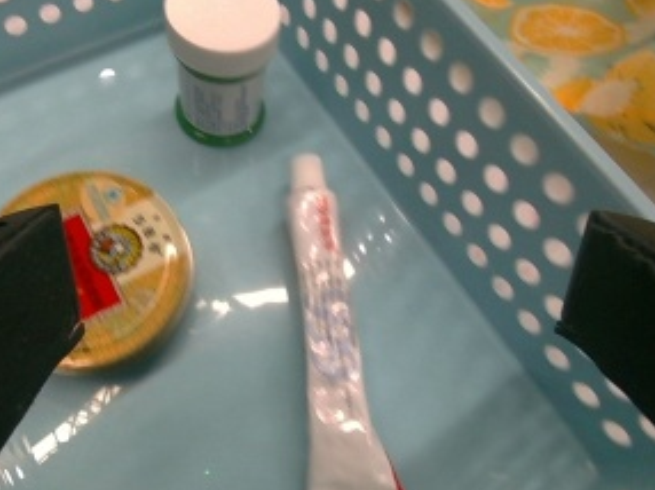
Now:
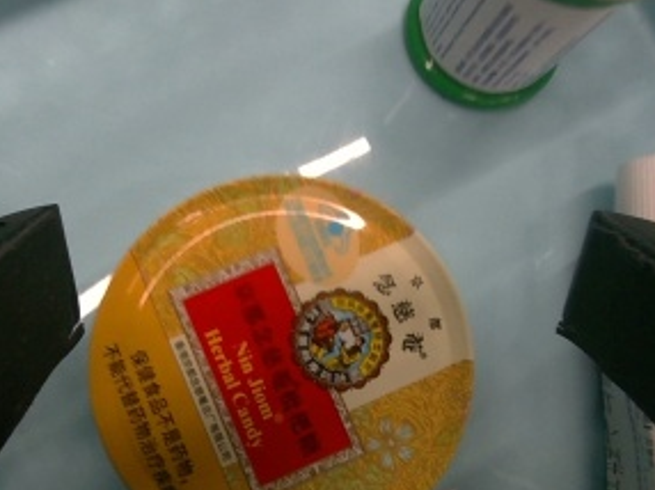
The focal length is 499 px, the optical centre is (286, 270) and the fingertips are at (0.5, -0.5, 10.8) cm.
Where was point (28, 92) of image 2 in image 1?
out of view
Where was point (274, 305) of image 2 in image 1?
[79, 234]
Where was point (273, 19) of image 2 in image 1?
[99, 108]
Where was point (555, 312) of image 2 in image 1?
[268, 248]
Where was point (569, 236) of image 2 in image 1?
[276, 208]
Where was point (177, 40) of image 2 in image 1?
[43, 121]
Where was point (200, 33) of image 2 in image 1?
[57, 116]
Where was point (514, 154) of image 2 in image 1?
[241, 168]
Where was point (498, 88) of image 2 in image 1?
[221, 132]
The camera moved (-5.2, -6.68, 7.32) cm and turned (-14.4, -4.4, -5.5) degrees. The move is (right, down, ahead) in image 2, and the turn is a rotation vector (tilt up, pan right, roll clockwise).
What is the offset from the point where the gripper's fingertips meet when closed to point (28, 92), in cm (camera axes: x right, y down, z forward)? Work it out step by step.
Same point in image 1: out of view, so can't triangulate
Depth: about 11.9 cm
Right of the camera = (x - centre x) * depth / focal length = (28 - 286) * 11.9 / 499 = -6.2 cm
Down from the camera = (y - centre y) * depth / focal length = (92 - 270) * 11.9 / 499 = -4.2 cm
Offset = (right, down, depth) - fingertips = (-6.2, -4.2, 11.9) - (0.5, -0.5, 10.8) = (-6.7, -3.7, 1.1) cm
Between the fingers? no
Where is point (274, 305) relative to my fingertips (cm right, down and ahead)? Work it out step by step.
Same point in image 1: (79, 234)
Lens distortion: small
With the camera's turn undone = (79, 234) rotated by (14.4, 4.4, 5.5) degrees = (123, 87)
Shift in y = 87 - 305 = -218 px
Pixels from centre = 87 - 270 = -183 px
Depth = (focal length * move down - pixels from centre * move ahead) / shift = (499 * (-6.68) - (-183) * 7.32) / (-218) = (-3333.32 - (-1339.56)) / (-218) = -1993.76 / (-218) = 9.1 cm
Right of the camera = (x - centre x) * depth / focal length = (274 - 286) * 9.1 / 499 = -0.2 cm
Down from the camera = (y - centre y) * depth / focal length = (305 - 270) * 9.1 / 499 = 0.6 cm
Offset = (right, down, depth) - fingertips = (-0.2, 0.6, 9.1) - (0.5, -0.5, 10.8) = (-0.7, 1.1, -1.7) cm
Between the fingers? yes
